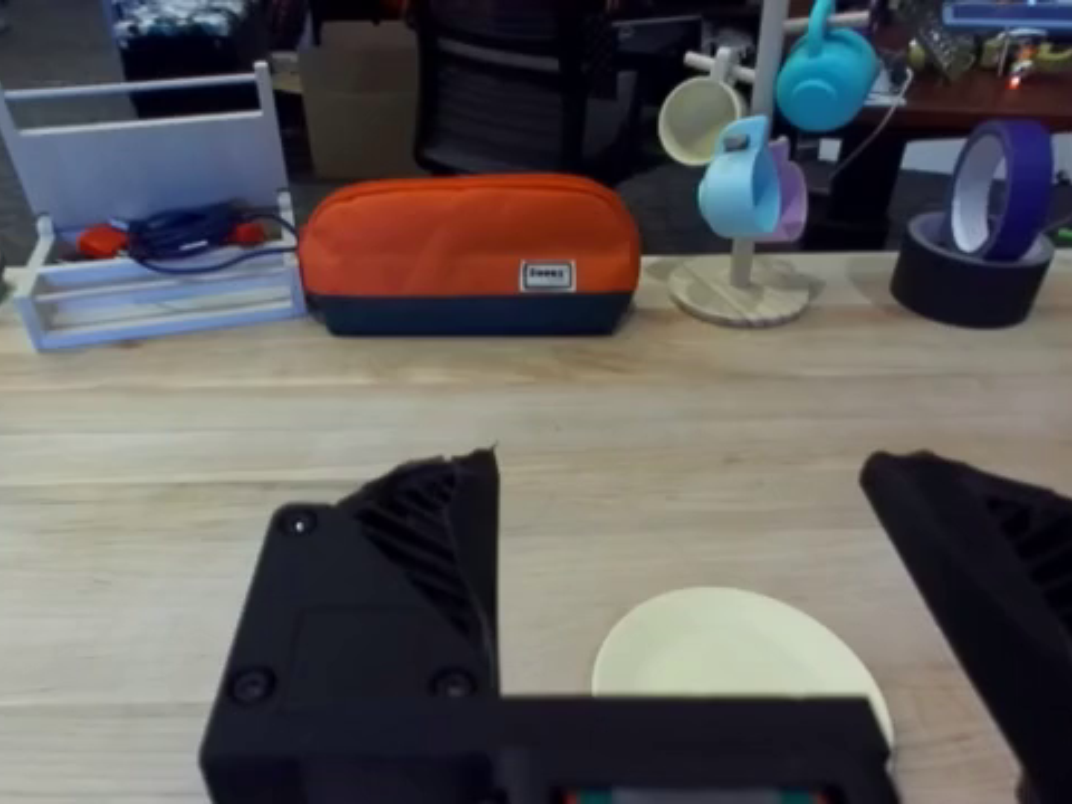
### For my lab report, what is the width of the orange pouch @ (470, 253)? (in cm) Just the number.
10.5

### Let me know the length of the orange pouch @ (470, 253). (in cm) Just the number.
23.4

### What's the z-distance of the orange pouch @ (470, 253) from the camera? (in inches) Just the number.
21.3

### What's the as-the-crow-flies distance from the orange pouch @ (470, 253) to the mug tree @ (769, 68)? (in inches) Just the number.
8.6

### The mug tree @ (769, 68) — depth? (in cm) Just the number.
50.6

